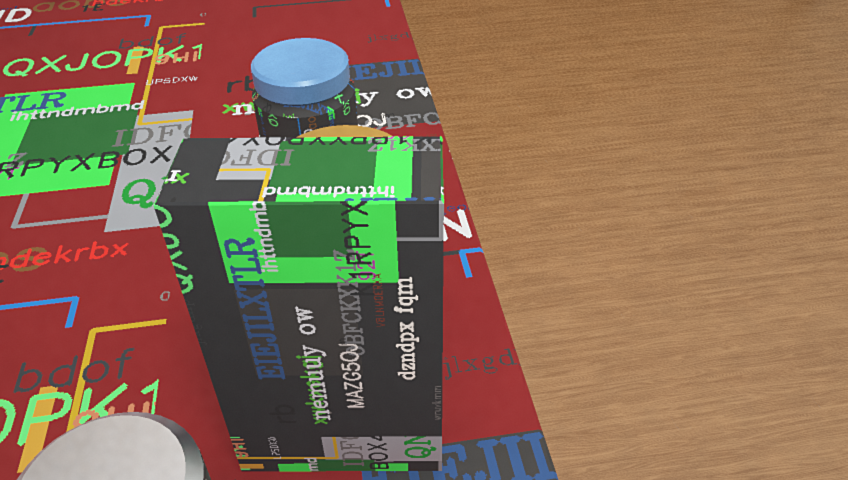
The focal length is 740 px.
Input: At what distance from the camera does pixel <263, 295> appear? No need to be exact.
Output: 0.27m
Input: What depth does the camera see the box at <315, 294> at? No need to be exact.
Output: 0.27m
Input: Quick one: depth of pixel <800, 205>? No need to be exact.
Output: 1.86m
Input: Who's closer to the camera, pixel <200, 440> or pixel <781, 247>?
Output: pixel <200, 440>
